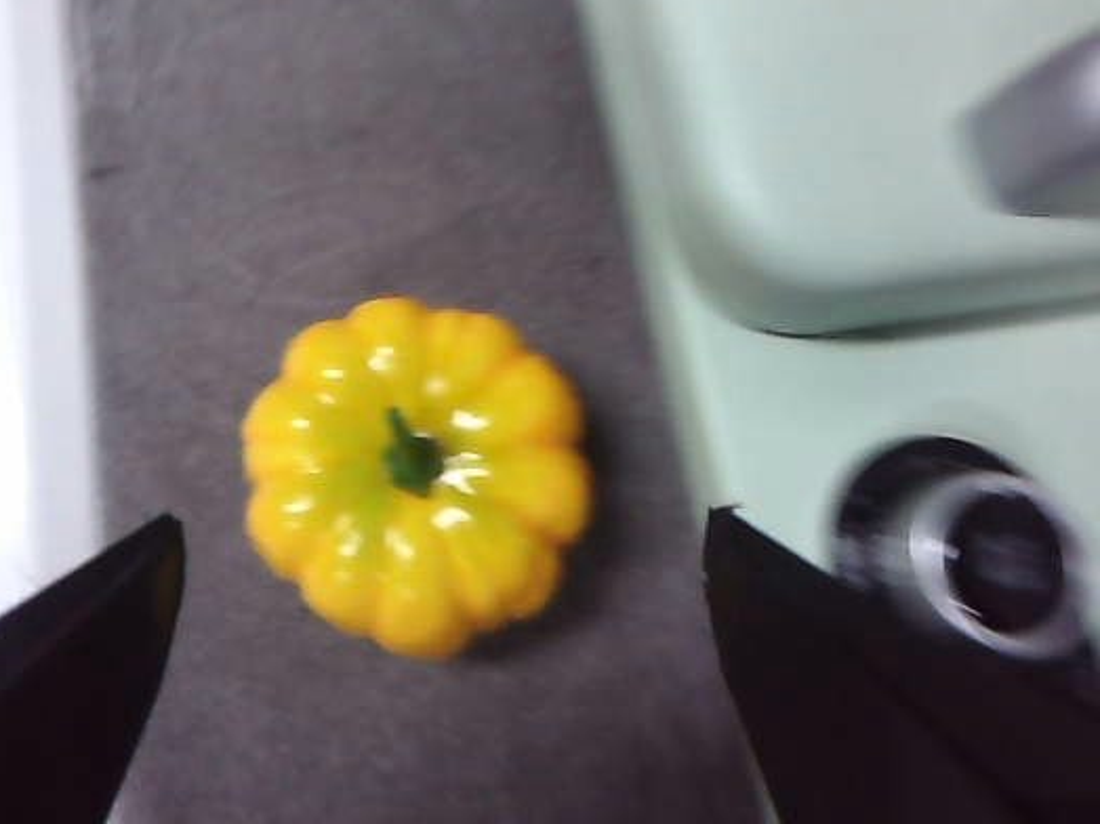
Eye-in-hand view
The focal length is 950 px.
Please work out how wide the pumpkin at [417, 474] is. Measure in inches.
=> 3.1 in
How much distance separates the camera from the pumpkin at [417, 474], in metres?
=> 0.200 m
